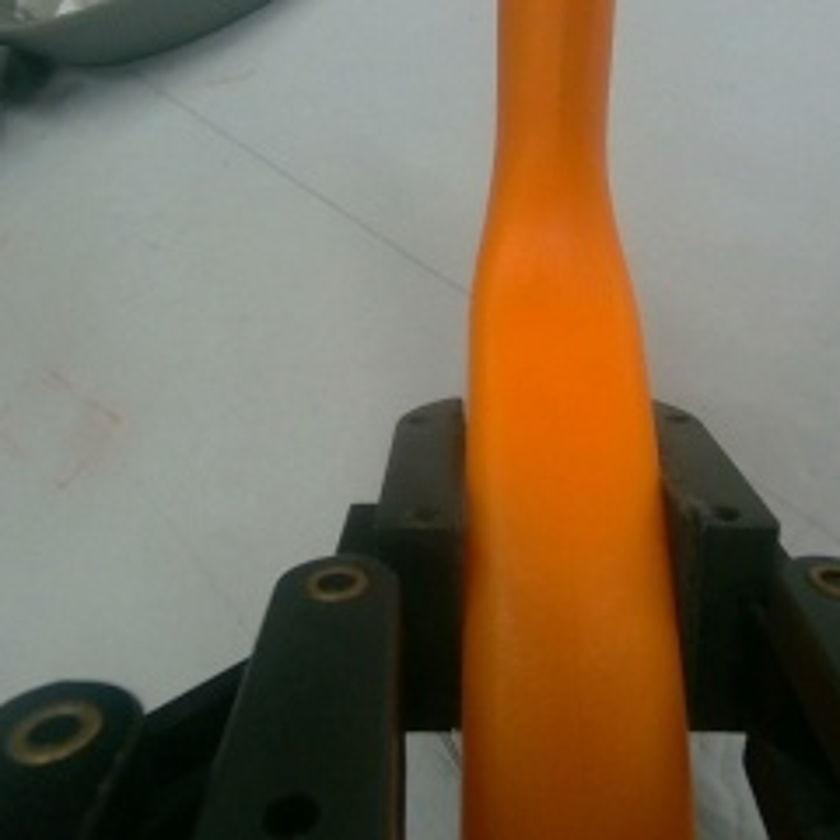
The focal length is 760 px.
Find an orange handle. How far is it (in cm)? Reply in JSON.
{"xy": [572, 715], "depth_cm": 7.2}
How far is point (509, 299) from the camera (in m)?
0.099
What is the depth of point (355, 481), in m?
0.176
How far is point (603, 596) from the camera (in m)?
0.078
